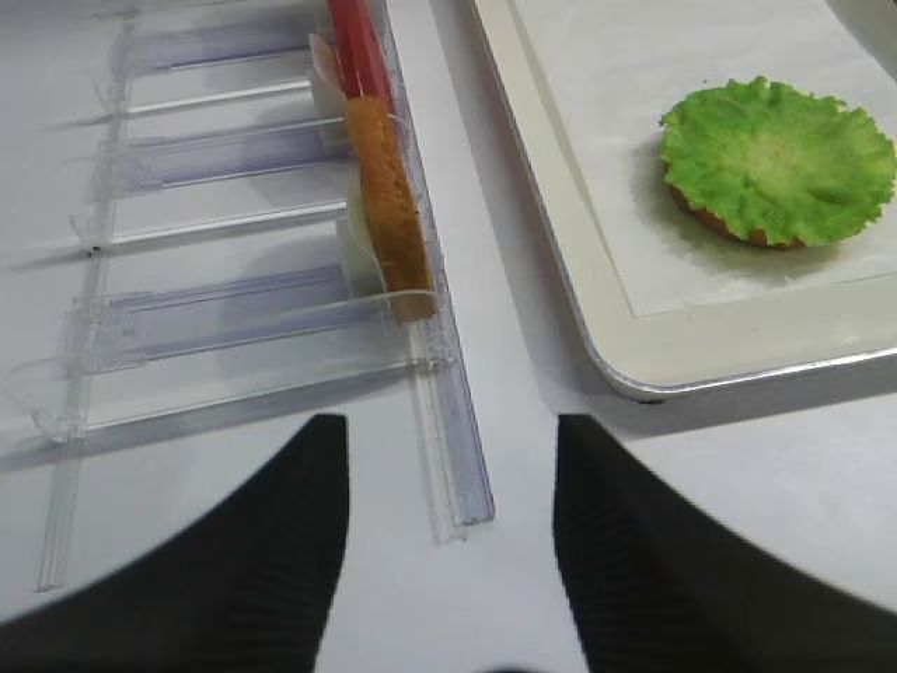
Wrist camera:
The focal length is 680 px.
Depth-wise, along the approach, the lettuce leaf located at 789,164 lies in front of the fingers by 25 centimetres.
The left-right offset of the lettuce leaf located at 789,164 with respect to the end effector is 17 centimetres to the right.
